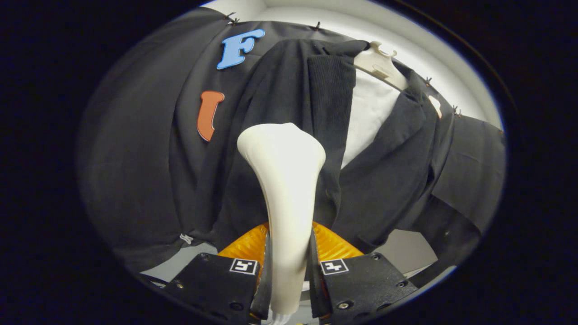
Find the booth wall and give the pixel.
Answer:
[135, 158]

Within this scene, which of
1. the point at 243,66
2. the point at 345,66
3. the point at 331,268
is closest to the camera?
the point at 331,268

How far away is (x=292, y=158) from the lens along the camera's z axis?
126mm

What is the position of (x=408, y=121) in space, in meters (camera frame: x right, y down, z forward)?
(0.182, -0.085, 0.169)

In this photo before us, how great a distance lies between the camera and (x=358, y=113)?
0.610ft

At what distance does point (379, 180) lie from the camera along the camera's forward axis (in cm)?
21.0

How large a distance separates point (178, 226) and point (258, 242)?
1.260 meters

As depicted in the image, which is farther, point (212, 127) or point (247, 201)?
point (212, 127)

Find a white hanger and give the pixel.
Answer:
(381, 63)

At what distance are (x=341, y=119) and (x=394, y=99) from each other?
0.383ft

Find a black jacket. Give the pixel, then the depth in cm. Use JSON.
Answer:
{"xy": [280, 90], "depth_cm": 16.9}

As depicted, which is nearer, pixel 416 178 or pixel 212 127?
pixel 416 178

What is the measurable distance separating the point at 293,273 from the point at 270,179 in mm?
97

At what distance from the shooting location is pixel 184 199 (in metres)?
0.796

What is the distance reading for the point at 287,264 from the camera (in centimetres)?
9.7

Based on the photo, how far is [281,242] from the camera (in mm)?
105

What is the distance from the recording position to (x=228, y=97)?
0.606 meters

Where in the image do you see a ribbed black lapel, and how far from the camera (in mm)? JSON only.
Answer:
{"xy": [332, 104], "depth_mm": 171}

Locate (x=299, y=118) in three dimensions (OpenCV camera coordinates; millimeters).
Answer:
(8, -70, 173)

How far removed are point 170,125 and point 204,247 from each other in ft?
3.862

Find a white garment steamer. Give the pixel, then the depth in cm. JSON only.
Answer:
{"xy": [284, 180], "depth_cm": 12.0}

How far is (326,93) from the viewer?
16.7 cm

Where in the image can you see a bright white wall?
(429, 49)
